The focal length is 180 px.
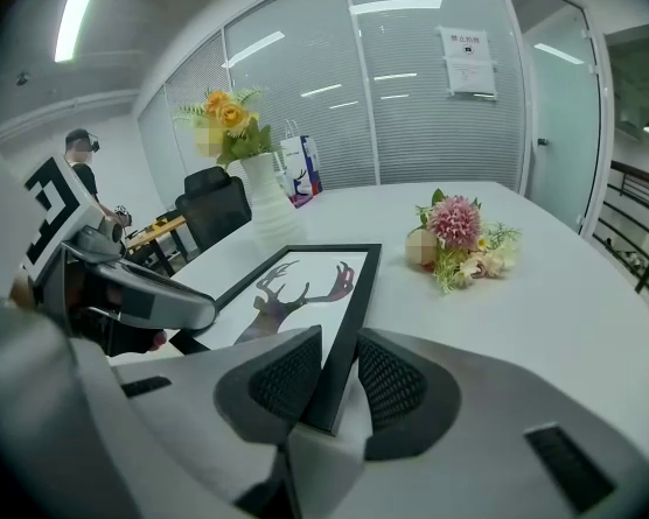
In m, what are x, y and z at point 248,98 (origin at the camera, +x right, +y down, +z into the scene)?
(-0.095, -0.186, 0.153)

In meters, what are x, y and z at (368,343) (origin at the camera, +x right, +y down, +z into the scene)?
(0.025, 0.049, 0.096)

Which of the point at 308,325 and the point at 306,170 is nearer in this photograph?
the point at 308,325

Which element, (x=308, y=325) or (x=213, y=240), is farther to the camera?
(x=213, y=240)

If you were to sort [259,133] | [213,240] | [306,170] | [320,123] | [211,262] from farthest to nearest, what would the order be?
1. [213,240]
2. [320,123]
3. [306,170]
4. [211,262]
5. [259,133]

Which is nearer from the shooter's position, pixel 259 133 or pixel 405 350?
pixel 405 350

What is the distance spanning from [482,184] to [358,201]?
1.807 ft

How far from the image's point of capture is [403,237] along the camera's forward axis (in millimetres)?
336

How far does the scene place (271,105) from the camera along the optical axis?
108.3cm

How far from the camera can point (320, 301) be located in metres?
0.147

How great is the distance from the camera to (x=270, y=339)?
0.301ft

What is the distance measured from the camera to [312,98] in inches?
38.30

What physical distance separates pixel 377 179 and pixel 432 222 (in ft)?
3.694

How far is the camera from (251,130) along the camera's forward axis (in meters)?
0.213

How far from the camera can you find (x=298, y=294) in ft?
0.517

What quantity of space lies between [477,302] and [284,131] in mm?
1558

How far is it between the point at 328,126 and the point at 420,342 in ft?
4.576

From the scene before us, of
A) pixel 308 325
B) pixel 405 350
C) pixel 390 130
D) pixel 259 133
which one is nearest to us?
pixel 405 350

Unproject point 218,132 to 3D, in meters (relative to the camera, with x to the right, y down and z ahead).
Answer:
(-0.151, -0.172, 0.192)

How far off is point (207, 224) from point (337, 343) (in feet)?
4.530

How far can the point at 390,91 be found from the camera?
2.611 feet

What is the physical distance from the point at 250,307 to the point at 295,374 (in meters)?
0.096

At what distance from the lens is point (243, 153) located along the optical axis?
23.0 cm
